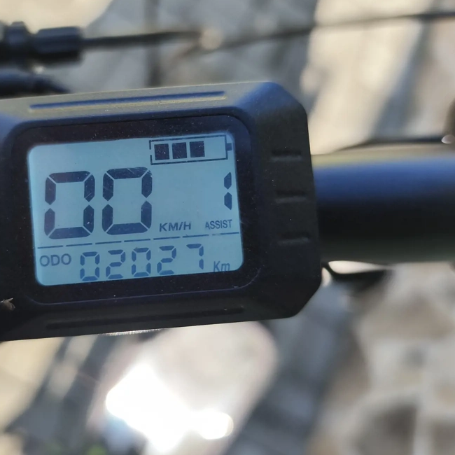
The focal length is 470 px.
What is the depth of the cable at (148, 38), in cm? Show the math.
Edge pixels: (81, 44), (201, 33)
Real size ≈ 4.1 cm
Apparent size = √((201 - 81)² + (44 - 33)²) = 121 px
Depth = focal length · real size / apparent size = 470 · 4.1 / 121 = 15.9 cm
